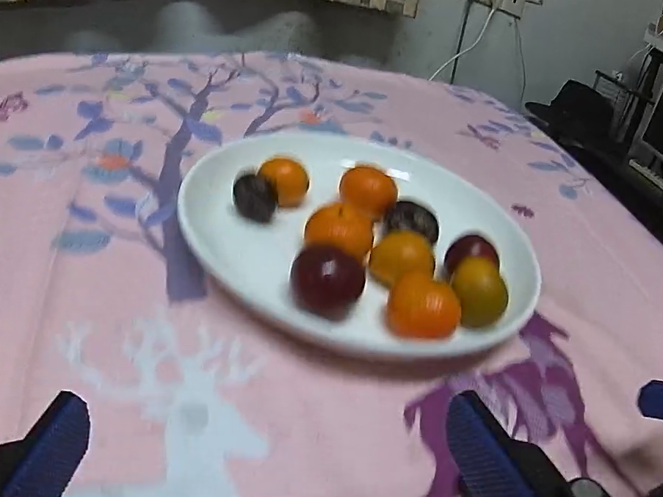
width of the dark wrinkled fruit near (254, 192)	3.2 centimetres
straight-line distance the dark wrinkled fruit near (254, 192) to the white oval plate near (250, 258)	4.9 centimetres
